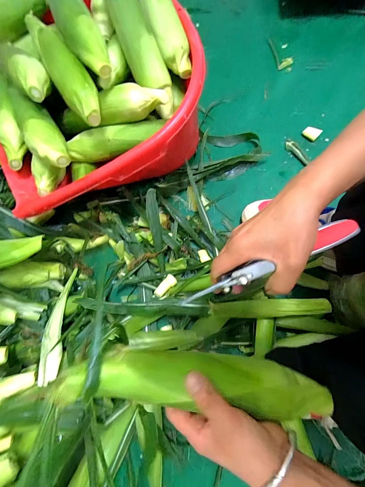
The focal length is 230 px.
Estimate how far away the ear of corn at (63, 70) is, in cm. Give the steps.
Edges: (29, 13), (99, 124)
True size: about 21.7 cm
Size in pixels = sqrt((99 - 29)^2 + (124 - 13)^2) = 131 px
Distance from the camera = focal length * true size / size in pixels = 230 * 21.7 / 131 = 38.1 cm
